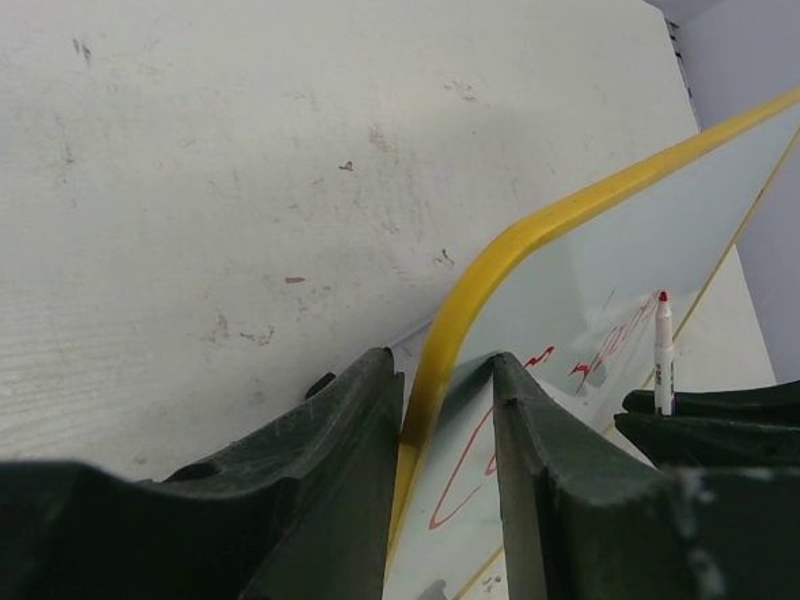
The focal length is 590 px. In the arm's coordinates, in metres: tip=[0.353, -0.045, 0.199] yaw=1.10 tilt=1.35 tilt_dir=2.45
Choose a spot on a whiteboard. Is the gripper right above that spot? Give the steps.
Whiteboard: pixel (552, 302)
Spot straight below the gripper: (178, 435)
Error right in the picture ≈ 0.023 m
Error up in the picture ≈ 0.019 m
Picture right, in the arm's axes = (cos(yaw), sin(yaw)) = (cos(1.10), sin(1.10)) = (0.454, 0.891)
Picture up, in the arm's axes = (-sin(yaw), cos(yaw)) = (-0.891, 0.454)
Move = error right × picture right + error up × picture up = 0.023 × (0.454, 0.891) + 0.019 × (-0.891, 0.454) = (-0.006, 0.029) m
Target = tip + move = (0.353, -0.045) + (-0.006, 0.029) = (0.347, -0.016) m
Distance to move = √((-0.006)² + 0.029²) = 0.030 m
Lined up (within 0.02 m)? 0.030 ≥ 0.02, so no
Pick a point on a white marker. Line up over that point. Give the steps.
White marker: pixel (663, 318)
Spot straight below the gripper: (178, 435)
Error right in the picture ≈ 0.169 m
Error up in the picture ≈ 0.060 m
Picture right, in the arm's axes = (cos(yaw), sin(yaw)) = (cos(1.10), sin(1.10)) = (0.454, 0.891)
Picture up, in the arm's axes = (-sin(yaw), cos(yaw)) = (-0.891, 0.454)
Move = error right × picture right + error up × picture up = 0.169 × (0.454, 0.891) + 0.060 × (-0.891, 0.454) = (0.023, 0.178) m
Target = tip + move = (0.353, -0.045) + (0.023, 0.178) = (0.376, 0.133) m
Distance to move = √(0.023² + 0.178²) = 0.179 m
Lined up to begin with (within 0.02 m)? 0.179 ≥ 0.02, so no
